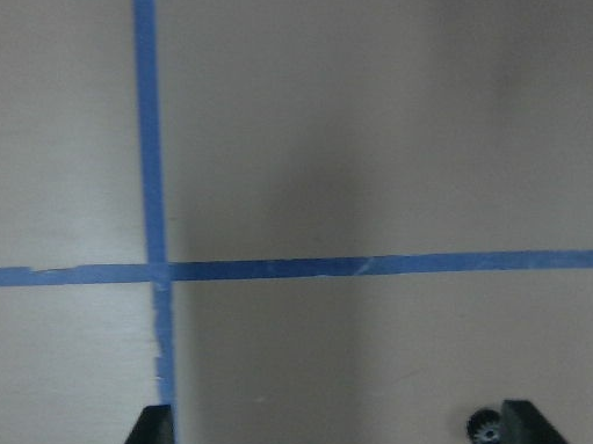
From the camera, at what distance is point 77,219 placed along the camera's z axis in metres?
0.27

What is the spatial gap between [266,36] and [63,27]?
9.3cm

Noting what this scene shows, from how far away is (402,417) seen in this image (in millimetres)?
298

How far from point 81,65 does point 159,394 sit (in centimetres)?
17.2

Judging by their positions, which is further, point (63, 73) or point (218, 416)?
point (218, 416)

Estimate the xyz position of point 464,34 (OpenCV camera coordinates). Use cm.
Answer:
(7.9, -8.9, 25.5)

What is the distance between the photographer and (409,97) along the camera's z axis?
26.0 centimetres

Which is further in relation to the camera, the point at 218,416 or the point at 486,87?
the point at 218,416

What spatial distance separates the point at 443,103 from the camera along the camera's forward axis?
26.1 centimetres

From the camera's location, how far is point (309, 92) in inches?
10.14

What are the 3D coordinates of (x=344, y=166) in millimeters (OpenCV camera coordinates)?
(23, -28, 266)

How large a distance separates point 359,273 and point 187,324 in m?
0.09

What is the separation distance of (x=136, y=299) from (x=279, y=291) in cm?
7.3

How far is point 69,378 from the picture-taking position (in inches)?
11.18

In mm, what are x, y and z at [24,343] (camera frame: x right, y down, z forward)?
(-141, 63, 279)

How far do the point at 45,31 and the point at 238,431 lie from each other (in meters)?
0.23

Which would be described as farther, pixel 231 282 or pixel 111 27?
pixel 231 282

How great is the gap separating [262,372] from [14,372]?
0.429 feet

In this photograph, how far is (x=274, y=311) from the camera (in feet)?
0.92

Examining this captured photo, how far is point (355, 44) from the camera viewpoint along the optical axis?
0.25 metres

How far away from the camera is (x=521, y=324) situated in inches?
11.35
